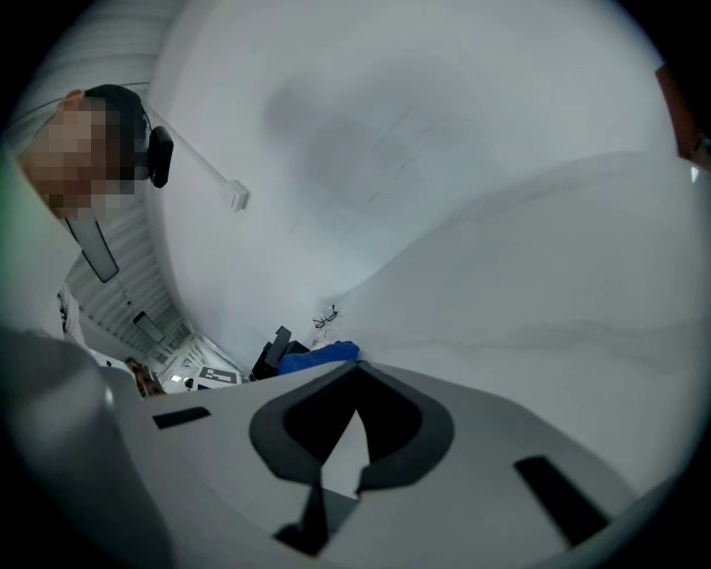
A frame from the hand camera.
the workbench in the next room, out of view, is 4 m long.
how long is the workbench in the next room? 4 m
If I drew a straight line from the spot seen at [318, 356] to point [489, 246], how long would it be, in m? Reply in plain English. Around 0.329 meters.
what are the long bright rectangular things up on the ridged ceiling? ceiling lights
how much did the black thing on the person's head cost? i can't tell its price from a photo.
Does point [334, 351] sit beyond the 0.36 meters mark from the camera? no
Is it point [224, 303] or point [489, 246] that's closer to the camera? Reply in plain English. Going with point [489, 246].
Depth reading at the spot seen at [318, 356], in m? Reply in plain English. That's 0.269 meters.
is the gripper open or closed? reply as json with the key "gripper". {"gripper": "closed"}
